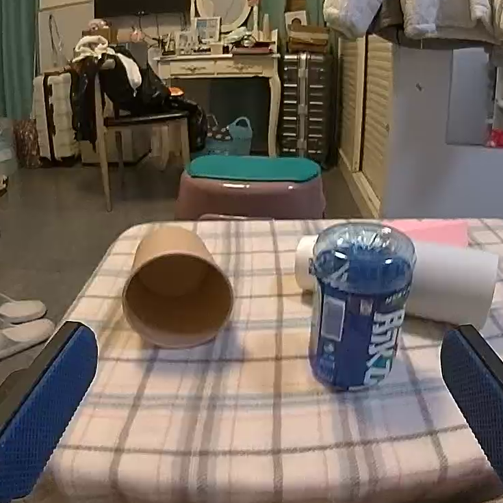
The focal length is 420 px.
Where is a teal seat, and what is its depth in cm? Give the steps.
Position in the image: (255, 169)
Opposite edges: (187, 167), (319, 170)
Span in the image = √((319 − 187)² + (170 − 167)²) = 132 px
Actual span ≈ 30.8 cm
Distance = focal length × actual span / span in the image = 420 × 30.8 / 132 = 98.0 cm
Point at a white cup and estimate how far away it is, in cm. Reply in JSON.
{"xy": [448, 283], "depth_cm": 32.9}
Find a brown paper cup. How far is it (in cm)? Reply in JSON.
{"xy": [178, 290], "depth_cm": 39.7}
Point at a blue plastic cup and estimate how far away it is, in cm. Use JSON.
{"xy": [360, 307], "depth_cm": 26.0}
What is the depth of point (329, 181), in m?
2.404
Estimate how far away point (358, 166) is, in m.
2.191
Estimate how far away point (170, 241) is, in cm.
34.5
